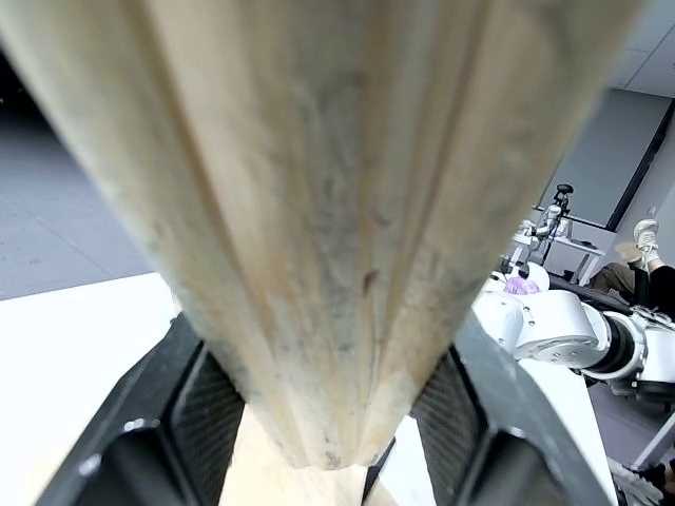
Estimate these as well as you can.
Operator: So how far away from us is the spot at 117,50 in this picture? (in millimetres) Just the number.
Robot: 29
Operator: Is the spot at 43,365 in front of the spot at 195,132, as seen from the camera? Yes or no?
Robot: No
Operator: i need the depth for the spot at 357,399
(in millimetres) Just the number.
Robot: 66
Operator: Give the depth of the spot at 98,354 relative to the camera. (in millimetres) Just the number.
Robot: 359
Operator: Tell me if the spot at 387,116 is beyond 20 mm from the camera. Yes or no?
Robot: Yes
